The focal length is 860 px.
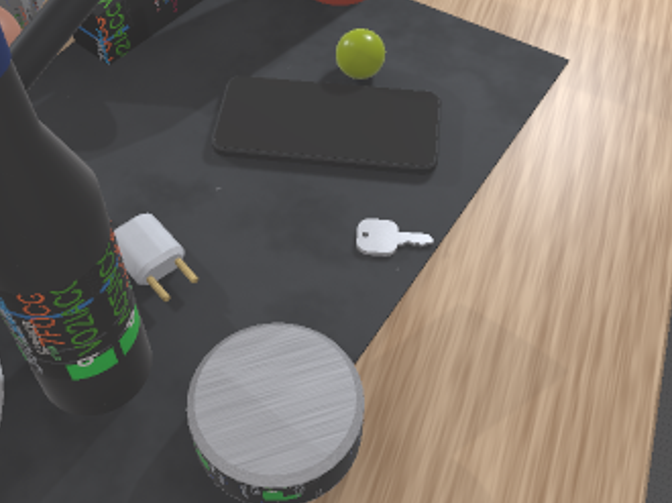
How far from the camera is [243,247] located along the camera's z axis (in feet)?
1.649

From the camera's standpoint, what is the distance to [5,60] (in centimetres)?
27.9

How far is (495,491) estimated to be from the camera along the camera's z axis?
42.4 cm

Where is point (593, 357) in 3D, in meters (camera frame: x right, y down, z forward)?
(0.136, 0.056, 0.467)

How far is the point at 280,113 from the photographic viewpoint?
21.88 inches

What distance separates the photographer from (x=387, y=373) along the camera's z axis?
0.459 m

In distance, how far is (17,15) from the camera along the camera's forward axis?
610 mm

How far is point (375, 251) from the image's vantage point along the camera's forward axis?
49.8cm

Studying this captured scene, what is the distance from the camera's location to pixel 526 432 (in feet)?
1.450

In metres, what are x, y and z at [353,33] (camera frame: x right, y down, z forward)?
(0.012, -0.145, 0.566)

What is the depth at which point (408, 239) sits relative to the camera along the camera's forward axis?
0.504 meters
